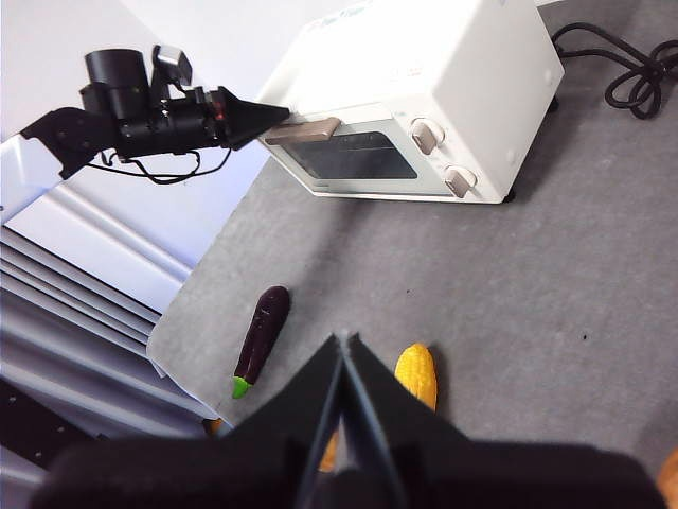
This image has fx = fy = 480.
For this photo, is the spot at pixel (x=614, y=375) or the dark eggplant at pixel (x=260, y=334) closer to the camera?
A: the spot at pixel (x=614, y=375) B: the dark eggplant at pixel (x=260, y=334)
A
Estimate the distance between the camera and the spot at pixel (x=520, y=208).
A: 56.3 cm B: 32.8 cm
A
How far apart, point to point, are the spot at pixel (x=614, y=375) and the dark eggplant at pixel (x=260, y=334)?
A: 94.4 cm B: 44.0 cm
B
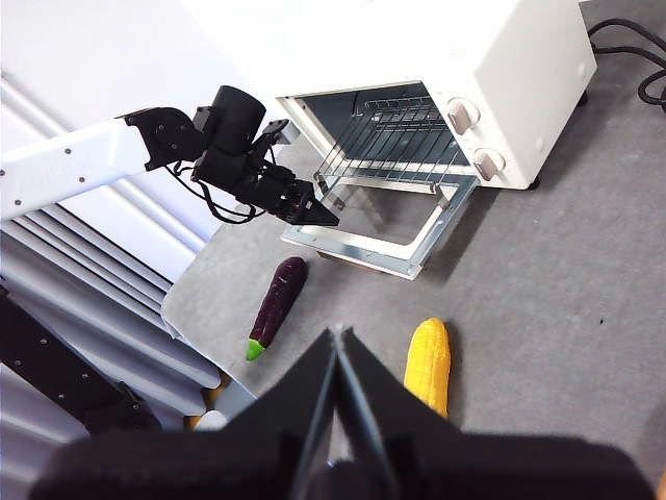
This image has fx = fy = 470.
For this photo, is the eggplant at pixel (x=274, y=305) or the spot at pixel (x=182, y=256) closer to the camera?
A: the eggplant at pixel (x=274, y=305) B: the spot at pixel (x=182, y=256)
A
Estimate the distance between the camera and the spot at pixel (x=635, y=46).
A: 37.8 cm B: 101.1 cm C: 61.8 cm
C
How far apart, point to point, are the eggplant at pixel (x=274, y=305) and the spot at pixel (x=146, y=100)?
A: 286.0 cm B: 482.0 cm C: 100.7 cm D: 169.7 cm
C
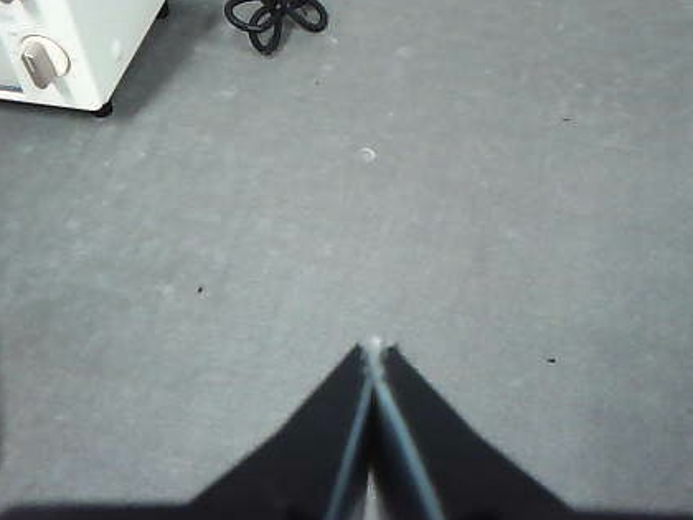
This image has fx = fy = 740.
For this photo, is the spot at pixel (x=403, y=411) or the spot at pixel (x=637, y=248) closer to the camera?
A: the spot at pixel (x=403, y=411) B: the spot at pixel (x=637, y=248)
A
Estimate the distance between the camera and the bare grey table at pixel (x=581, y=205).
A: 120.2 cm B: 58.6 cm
B
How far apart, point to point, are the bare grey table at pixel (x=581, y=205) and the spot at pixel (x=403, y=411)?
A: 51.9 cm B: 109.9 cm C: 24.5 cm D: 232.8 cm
A
